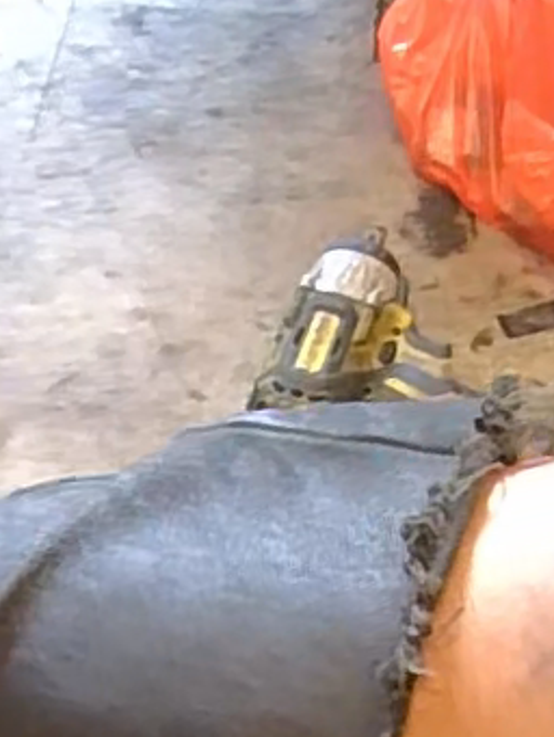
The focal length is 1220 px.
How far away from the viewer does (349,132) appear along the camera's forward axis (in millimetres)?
835

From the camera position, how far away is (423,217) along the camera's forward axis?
2.625ft

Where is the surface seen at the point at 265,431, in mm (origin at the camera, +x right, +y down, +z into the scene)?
(-3, 16, 313)

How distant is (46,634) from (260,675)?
0.058 metres

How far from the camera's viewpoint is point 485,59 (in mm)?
800

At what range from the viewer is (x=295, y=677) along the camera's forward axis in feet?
0.852

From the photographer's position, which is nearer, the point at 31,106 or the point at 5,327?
the point at 5,327

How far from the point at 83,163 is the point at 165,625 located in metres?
0.599

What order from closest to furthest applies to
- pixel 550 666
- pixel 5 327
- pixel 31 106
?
1. pixel 550 666
2. pixel 5 327
3. pixel 31 106

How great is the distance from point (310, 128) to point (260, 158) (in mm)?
42

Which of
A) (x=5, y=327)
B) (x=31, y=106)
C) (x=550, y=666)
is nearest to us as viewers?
(x=550, y=666)

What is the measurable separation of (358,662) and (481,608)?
0.028 meters

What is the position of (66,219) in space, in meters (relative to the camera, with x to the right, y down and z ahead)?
(-0.139, -0.099, 0.817)

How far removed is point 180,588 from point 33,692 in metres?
0.041

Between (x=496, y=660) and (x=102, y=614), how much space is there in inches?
3.71

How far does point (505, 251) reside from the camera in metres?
0.779

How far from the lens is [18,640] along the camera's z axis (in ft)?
0.965

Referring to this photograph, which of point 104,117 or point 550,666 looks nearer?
point 550,666

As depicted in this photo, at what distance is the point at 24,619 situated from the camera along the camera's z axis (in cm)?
29.6

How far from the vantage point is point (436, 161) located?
0.792 m

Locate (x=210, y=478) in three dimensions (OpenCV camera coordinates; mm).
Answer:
(-16, 27, 308)

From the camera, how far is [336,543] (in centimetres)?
27.6
